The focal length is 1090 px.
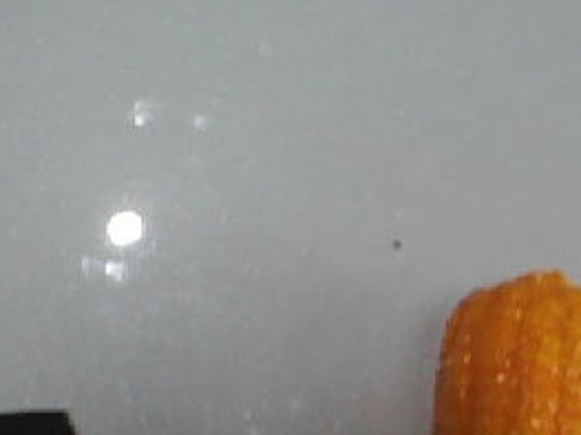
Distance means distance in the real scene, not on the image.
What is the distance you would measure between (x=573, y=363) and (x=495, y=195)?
0.084 m

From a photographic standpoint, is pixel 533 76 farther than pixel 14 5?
No

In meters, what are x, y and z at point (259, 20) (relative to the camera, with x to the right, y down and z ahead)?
(-0.010, -0.064, 0.352)

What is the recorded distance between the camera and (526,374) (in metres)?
0.238

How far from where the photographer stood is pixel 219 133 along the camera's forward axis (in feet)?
1.082

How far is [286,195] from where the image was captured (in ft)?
1.040

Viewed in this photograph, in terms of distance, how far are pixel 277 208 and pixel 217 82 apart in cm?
5.1

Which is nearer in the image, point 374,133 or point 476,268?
point 476,268

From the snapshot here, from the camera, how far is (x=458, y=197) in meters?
0.314

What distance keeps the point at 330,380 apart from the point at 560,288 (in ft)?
0.222

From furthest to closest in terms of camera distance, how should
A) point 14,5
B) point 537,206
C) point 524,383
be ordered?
point 14,5 → point 537,206 → point 524,383

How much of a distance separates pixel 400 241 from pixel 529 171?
45 mm

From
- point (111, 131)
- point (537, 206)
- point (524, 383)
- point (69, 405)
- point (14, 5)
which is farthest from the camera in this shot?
point (14, 5)

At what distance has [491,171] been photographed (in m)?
0.318

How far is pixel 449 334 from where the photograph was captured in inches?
10.21

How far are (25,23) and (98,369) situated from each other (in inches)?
4.99

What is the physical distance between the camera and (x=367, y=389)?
285 mm

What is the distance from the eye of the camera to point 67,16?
1.170ft

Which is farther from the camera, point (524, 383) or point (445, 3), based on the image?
point (445, 3)

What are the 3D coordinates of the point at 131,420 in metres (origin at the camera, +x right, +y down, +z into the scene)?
(-0.041, 0.052, 0.283)

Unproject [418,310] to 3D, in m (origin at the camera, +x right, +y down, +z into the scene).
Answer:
(0.035, 0.025, 0.296)

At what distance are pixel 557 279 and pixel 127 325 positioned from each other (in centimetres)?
11.6

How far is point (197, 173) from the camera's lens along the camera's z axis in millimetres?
322
